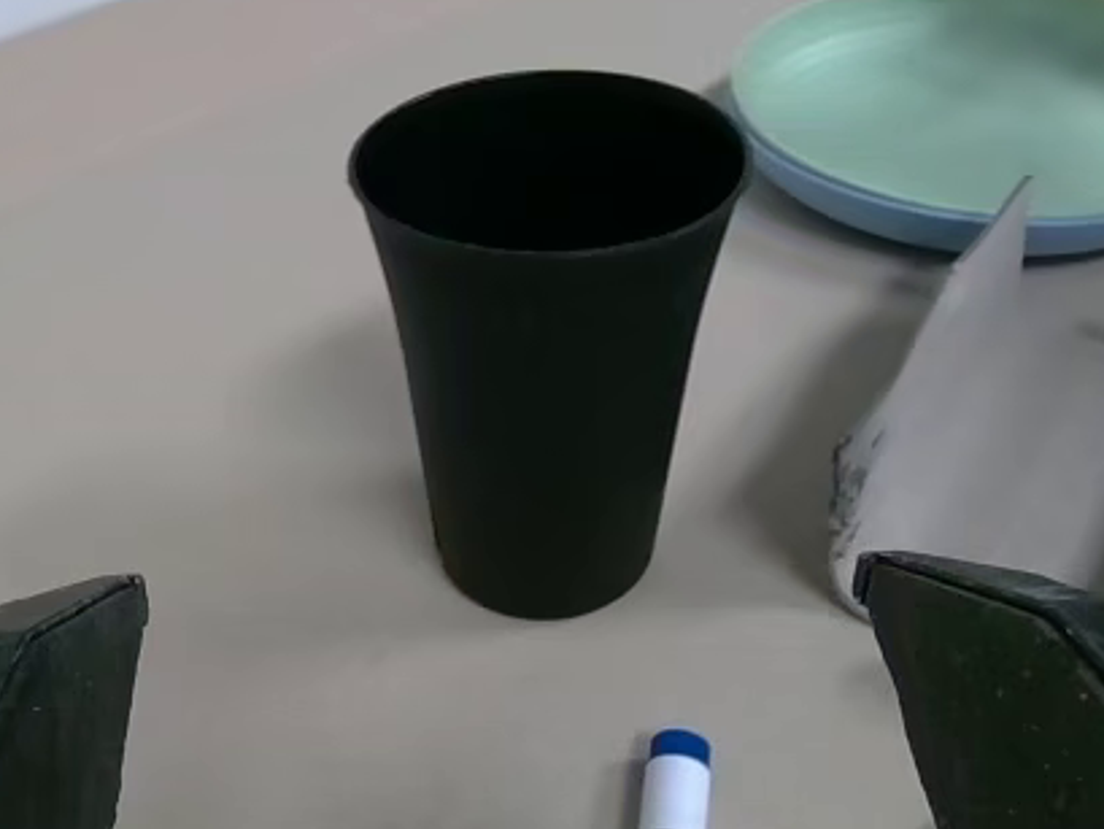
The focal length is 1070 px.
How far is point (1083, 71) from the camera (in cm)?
42.0
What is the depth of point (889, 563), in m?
0.10
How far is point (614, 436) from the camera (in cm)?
20.7
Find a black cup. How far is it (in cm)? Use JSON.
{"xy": [543, 363], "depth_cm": 19.3}
